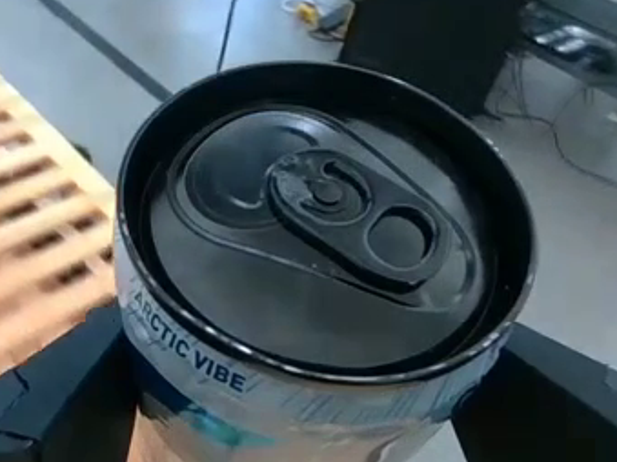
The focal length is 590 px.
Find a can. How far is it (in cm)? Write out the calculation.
Position in the image: (328, 246)
Opposite edges: (119, 301), (523, 301)
Size in pixels = 523 - 119 = 404 px
Physical size ~ 4.9 cm
Depth = focal length * physical size / size in pixels = 590 * 4.9 / 404 = 7.2 cm
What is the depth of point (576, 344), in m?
1.652
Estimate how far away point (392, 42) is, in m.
2.300
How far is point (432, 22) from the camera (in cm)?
217.9
